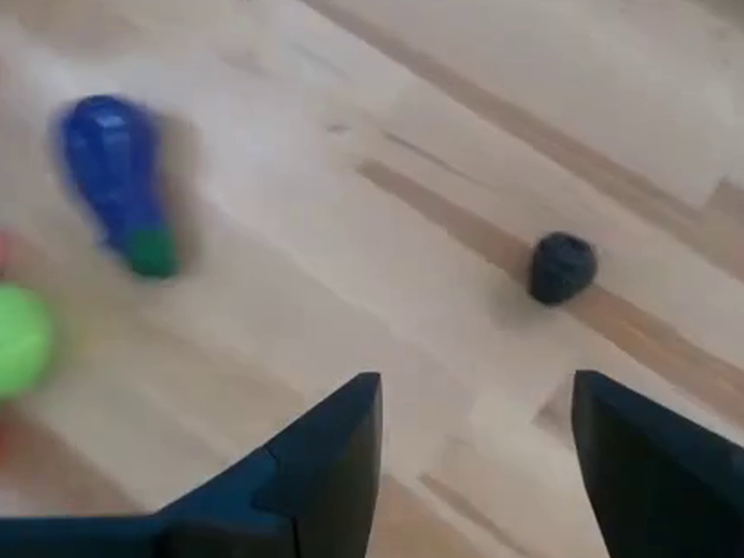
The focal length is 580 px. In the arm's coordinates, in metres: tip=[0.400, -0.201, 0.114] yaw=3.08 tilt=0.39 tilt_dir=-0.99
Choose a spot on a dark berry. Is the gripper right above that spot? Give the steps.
Dark berry: at (560, 269)
Spot straight below the gripper: (529, 332)
Offset right in the picture ~ 0.011 m
Offset up in the picture ~ 0.025 m
Picture right, in the arm's axes = (cos(yaw), sin(yaw)) = (cos(3.08), sin(3.08)) = (-0.998, 0.062)
Picture up, in the arm's axes = (-sin(yaw), cos(yaw)) = (-0.062, -0.998)
Move = offset right * picture right + offset up * picture up = 0.011 * (-0.998, 0.062) + 0.025 * (-0.062, -0.998) = (-0.013, -0.024) m
Goal = tip + move = (0.400, -0.201) + (-0.013, -0.024) = (0.387, -0.225) m
Length of the move = sqrt((-0.013)**2 + (-0.024)**2) = 0.027 m
Lined up (within 0.02 m)? 0.027 >= 0.02, so no
